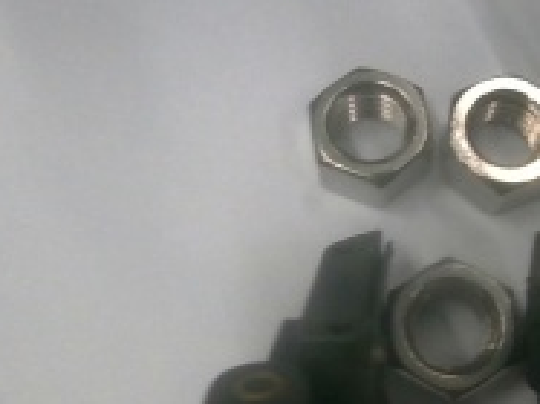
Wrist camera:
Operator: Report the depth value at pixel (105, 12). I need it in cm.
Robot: roughly 13.6 centimetres
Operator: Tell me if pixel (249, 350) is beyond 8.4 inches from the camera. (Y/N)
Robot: N
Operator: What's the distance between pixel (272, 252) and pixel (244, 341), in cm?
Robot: roughly 1.7 centimetres
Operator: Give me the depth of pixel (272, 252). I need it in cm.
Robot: roughly 11.4 centimetres
